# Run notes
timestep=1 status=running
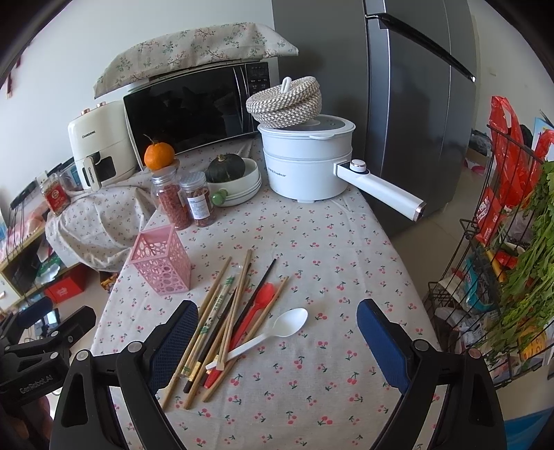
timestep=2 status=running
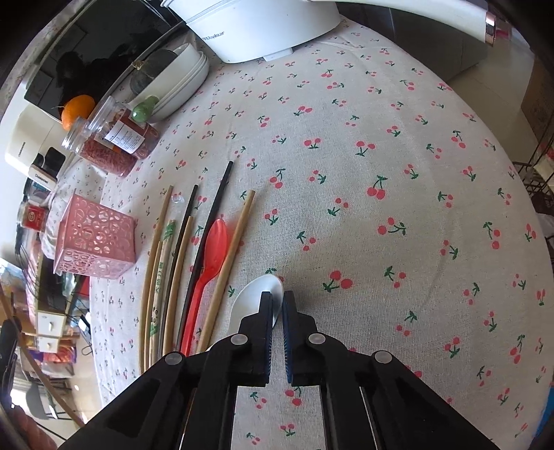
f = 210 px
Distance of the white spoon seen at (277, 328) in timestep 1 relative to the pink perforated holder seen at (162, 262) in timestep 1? About 19.5 cm, straight-line.
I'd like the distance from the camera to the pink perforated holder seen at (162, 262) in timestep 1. About 28.8 cm.
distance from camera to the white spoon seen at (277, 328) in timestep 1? The camera is 28.0 cm from the white spoon seen at (277, 328) in timestep 1.
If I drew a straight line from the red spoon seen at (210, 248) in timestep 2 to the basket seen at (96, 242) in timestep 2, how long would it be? I'd say 14.5 cm.
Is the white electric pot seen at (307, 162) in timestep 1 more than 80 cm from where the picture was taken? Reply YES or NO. NO
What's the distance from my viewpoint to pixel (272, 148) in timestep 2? 17.0 cm or so.
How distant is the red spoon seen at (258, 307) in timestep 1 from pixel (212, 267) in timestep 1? Straight line: 13.1 cm.
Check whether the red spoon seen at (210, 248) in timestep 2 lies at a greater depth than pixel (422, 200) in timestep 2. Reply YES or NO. YES
